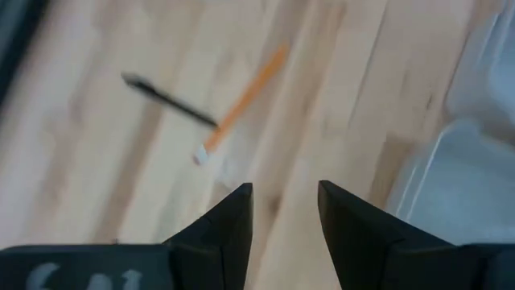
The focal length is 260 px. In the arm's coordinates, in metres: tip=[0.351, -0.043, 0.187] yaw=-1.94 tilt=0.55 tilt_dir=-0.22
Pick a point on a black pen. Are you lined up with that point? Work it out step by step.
Black pen: at (164, 98)
Spot straight below the gripper: (285, 196)
Gap right in the image: about -0.150 m
Gap up in the image: about 0.124 m
Image right, in the arm's axes = (cos(yaw), sin(yaw)) = (cos(-1.94), sin(-1.94)) = (-0.361, -0.933)
Image up, in the arm's axes = (-sin(yaw), cos(yaw)) = (0.933, -0.361)
Move = gap right * image right + gap up * image up = -0.150 * (-0.361, -0.933) + 0.124 * (0.933, -0.361) = (0.170, 0.095) m
New position = tip + move = (0.351, -0.043) + (0.170, 0.095) = (0.521, 0.052) m
Distance to move = sqrt(0.170^2 + 0.095^2) = 0.195 m
Lined up (within 0.02 m)? 0.195 >= 0.02, so no
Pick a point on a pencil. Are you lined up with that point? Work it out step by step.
Pencil: at (245, 96)
Spot straight below the gripper: (285, 196)
Gap right in the image: about -0.046 m
Gap up in the image: about 0.122 m
Image right, in the arm's axes = (cos(yaw), sin(yaw)) = (cos(-1.94), sin(-1.94)) = (-0.361, -0.933)
Image up, in the arm's axes = (-sin(yaw), cos(yaw)) = (0.933, -0.361)
Move = gap right * image right + gap up * image up = -0.046 * (-0.361, -0.933) + 0.122 * (0.933, -0.361) = (0.130, -0.001) m
New position = tip + move = (0.351, -0.043) + (0.130, -0.001) = (0.481, -0.044) m
Distance to move = sqrt(0.130^2 + (-0.001)^2) = 0.130 m
Lined up (within 0.02 m)? 0.130 >= 0.02, so no
